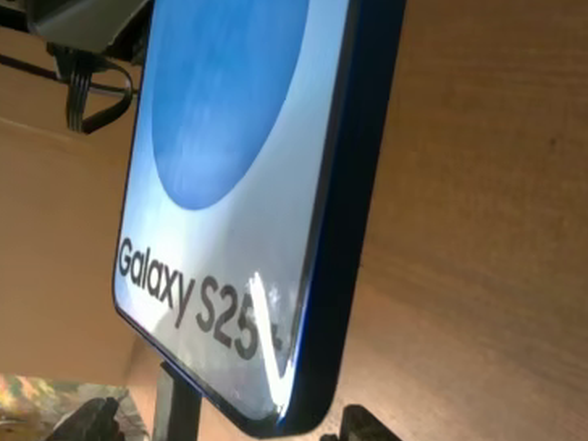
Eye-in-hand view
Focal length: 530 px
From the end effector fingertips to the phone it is 6.9 centimeters.
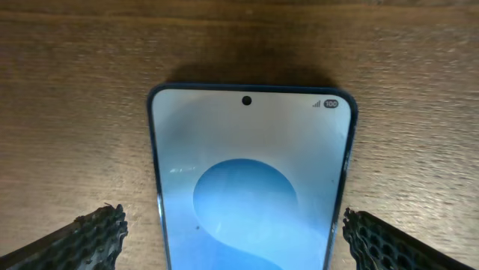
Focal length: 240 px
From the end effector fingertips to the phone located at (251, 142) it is 3.2 centimeters.
